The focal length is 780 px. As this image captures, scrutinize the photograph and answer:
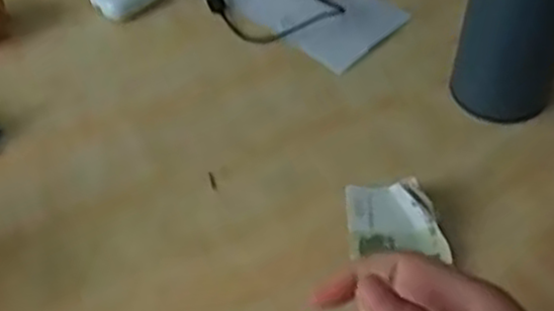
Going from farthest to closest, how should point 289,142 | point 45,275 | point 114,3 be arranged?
point 114,3 > point 289,142 > point 45,275

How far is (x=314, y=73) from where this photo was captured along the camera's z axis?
1.943 ft

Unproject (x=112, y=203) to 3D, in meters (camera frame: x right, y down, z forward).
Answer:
(-0.109, 0.032, 0.516)

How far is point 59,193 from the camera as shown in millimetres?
522

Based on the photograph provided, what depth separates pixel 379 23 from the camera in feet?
2.039

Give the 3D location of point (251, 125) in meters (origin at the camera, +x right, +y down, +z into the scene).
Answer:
(-0.018, -0.021, 0.560)

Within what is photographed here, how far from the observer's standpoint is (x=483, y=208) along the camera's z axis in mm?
512

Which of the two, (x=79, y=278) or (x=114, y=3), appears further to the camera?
(x=114, y=3)

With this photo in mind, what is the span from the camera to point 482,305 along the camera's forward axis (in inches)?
12.23

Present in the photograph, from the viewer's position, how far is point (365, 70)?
590 millimetres

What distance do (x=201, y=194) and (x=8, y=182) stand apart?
13.4 centimetres

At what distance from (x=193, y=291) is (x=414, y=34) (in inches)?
10.55

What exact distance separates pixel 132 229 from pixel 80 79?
14.9 cm

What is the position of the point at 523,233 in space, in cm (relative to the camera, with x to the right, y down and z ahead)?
(15.2, 4.8, 49.4)

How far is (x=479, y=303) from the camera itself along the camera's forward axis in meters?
0.311

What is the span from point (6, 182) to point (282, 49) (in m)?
0.227

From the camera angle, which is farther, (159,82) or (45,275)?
(159,82)

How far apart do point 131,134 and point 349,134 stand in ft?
0.505

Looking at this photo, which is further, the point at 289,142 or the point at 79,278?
the point at 289,142

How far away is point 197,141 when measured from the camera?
21.75 inches

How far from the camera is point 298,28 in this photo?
24.78 inches

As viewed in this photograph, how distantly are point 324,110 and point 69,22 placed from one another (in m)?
0.225

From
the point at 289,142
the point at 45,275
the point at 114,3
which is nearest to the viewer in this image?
the point at 45,275
